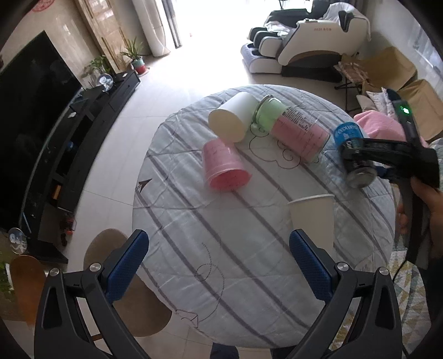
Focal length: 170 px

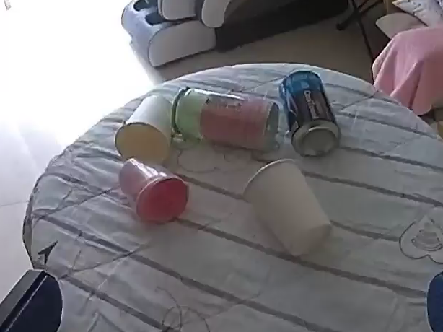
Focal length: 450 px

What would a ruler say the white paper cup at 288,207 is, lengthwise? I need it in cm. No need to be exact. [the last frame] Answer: 10 cm.
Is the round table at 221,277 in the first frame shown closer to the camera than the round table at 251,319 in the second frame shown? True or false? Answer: True.
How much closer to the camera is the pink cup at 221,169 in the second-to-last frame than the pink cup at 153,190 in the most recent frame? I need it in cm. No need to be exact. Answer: 27 cm.
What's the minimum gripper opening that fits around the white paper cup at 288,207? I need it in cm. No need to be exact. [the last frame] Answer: 7 cm.
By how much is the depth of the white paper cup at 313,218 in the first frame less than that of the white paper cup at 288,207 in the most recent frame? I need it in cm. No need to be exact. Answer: 27 cm.
